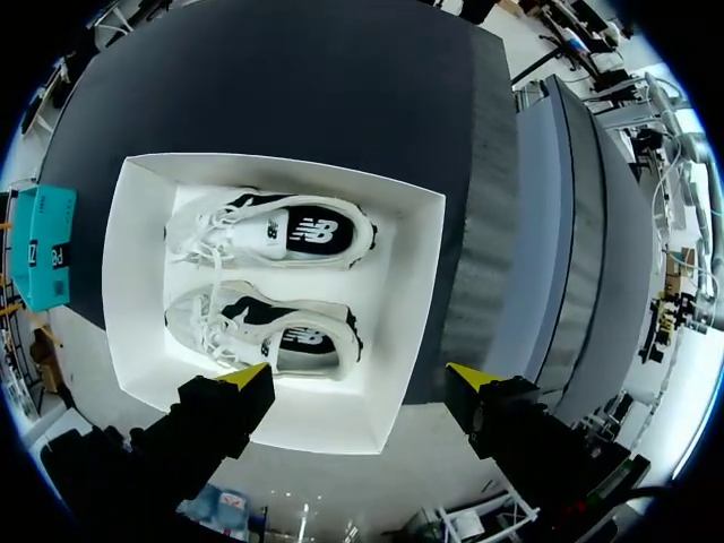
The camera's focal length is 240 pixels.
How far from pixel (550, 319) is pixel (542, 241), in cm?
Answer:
21.4cm
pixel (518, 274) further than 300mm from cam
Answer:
yep
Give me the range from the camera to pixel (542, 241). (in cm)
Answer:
Maybe 44.0cm.
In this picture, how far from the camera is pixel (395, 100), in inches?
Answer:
It's about 12.8in away.
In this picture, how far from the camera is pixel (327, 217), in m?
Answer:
The depth is 0.290m.
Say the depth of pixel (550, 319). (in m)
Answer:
That's 0.480m.
